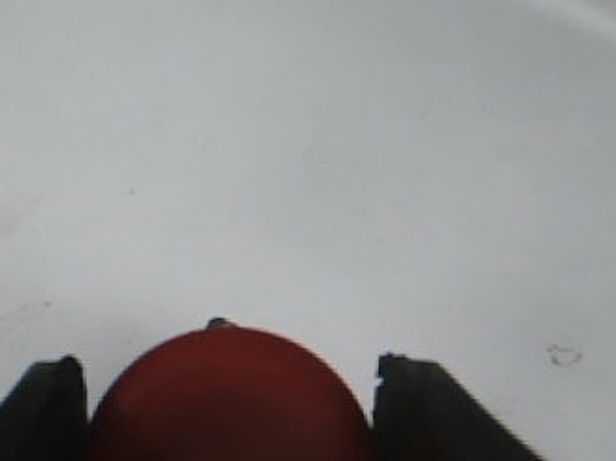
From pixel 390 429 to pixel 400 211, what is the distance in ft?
0.59

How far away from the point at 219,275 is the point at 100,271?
0.04 meters

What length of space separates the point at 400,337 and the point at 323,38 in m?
0.10

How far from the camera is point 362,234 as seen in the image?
0.28 meters

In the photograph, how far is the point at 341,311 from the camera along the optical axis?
272mm

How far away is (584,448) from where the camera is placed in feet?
0.89

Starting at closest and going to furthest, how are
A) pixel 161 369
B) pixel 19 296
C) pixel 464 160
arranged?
1. pixel 161 369
2. pixel 19 296
3. pixel 464 160

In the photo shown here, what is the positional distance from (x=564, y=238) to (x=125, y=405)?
7.73 inches

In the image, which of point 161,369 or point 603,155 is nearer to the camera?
point 161,369

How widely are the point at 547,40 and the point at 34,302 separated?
0.18 meters

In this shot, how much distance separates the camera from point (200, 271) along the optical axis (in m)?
0.27

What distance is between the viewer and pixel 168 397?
0.12 m

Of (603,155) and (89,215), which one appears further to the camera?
(603,155)

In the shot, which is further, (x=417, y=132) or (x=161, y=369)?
(x=417, y=132)

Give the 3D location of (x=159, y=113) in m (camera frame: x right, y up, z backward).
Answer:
(-0.045, 0.036, -0.280)

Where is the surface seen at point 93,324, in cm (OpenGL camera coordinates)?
(-6.2, -2.7, -26.4)

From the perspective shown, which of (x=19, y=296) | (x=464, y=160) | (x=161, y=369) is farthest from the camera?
(x=464, y=160)

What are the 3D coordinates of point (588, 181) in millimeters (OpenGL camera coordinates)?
(84, 15, -289)

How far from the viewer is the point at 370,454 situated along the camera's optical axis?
0.381ft

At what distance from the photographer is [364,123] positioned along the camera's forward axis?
0.29 meters

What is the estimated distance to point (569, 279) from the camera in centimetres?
28.1

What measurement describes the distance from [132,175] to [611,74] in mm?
151

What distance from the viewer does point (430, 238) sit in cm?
28.0
